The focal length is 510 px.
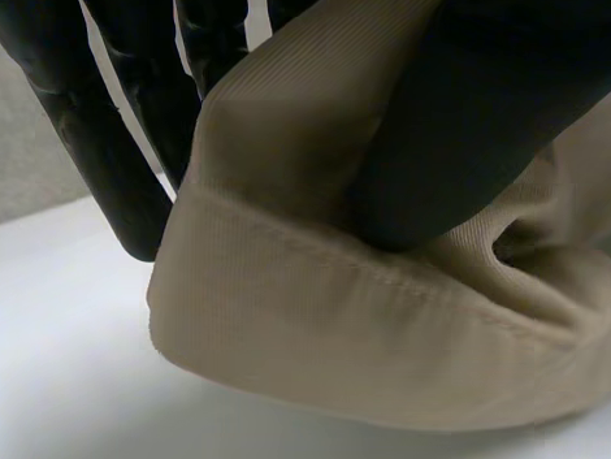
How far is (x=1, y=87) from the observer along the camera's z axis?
48.9 cm

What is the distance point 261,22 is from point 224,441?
0.54m

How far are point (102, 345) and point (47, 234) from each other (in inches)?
8.46

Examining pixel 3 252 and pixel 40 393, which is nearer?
pixel 40 393

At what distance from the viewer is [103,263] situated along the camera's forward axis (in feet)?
1.28

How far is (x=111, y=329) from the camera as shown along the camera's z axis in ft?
1.01

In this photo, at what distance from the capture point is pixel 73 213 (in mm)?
507

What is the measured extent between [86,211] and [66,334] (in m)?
0.23

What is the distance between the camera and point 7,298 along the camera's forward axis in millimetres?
360

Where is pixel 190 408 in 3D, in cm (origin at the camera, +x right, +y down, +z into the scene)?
(-5.7, 9.0, 24.9)

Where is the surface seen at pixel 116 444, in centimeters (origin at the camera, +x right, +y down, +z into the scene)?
(-8.9, 10.1, 23.2)

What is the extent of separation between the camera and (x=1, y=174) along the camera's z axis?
1.645 ft

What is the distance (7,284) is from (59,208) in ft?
0.53

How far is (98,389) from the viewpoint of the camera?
10.36 inches

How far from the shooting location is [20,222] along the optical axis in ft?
1.65

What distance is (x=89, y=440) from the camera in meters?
0.23

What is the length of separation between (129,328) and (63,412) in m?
0.07

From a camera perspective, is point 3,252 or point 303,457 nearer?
point 303,457

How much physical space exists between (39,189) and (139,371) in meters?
0.34

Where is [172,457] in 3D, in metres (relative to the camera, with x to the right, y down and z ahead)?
(-0.060, 0.103, 0.224)
